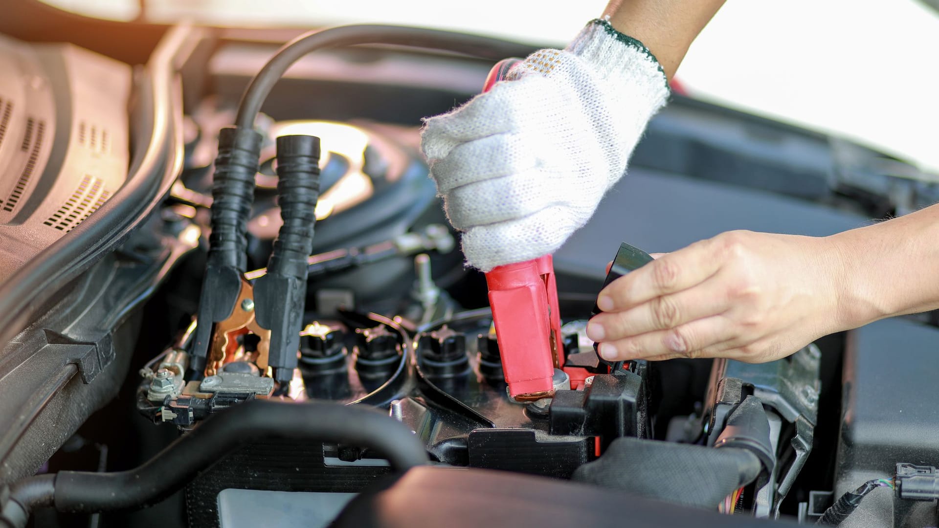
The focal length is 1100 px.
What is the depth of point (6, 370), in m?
0.592
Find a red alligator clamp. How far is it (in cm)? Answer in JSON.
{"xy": [525, 312], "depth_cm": 64.1}
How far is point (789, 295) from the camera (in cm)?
62.3
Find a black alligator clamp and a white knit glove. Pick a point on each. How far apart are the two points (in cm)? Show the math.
Black alligator clamp: pixel (290, 253), depth ≈ 69.2 cm
White knit glove: pixel (544, 143), depth ≈ 64.1 cm
Gap across the image ≈ 16.9 cm
Depth gap = 69.2 - 64.1 = 5.1 cm
Total distance = √(gap across the image² + depth gap²) = √(16.9² + 5.1²) = 17.7 cm
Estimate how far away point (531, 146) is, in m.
0.632
